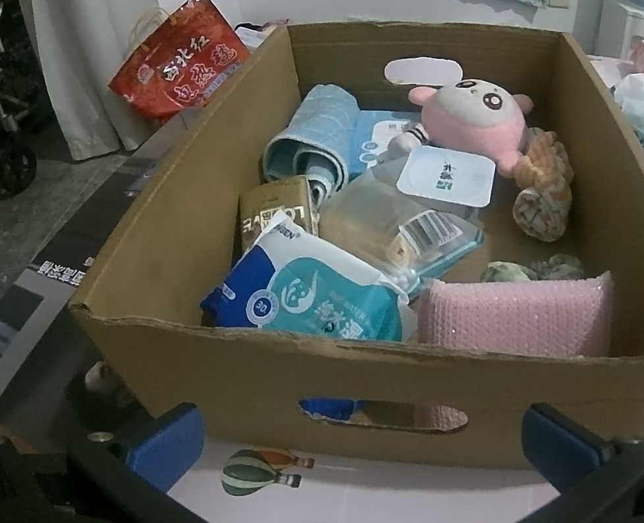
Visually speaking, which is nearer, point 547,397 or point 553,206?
point 547,397

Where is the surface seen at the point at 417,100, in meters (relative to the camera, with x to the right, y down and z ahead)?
(0.088, -0.152, 0.440)

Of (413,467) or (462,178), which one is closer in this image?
(413,467)

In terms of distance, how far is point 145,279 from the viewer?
0.839 ft

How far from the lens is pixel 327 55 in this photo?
1.524 ft

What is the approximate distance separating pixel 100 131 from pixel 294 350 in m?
1.53

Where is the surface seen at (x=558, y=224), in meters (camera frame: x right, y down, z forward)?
(0.172, -0.029, 0.329)

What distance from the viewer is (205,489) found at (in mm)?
255

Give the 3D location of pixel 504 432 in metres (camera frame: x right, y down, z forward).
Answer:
(0.083, 0.079, 0.205)

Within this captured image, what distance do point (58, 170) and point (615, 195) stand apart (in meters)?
1.67

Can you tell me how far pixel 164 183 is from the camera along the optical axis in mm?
273

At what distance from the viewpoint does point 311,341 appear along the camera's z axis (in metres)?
0.18

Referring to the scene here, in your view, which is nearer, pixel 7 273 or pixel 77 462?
pixel 77 462

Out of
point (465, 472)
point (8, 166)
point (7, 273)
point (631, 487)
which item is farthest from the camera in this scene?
point (8, 166)

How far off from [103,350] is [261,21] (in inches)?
72.65

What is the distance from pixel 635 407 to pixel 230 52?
1479 mm

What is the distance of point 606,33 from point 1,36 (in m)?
2.11

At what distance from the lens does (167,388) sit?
0.760ft

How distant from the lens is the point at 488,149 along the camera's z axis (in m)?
0.38

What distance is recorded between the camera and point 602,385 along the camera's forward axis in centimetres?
16.4

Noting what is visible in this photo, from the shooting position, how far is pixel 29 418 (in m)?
0.35

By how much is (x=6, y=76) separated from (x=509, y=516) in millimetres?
1780

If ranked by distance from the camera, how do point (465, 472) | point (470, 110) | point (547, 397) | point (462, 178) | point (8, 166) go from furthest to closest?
point (8, 166) > point (470, 110) > point (462, 178) > point (465, 472) > point (547, 397)
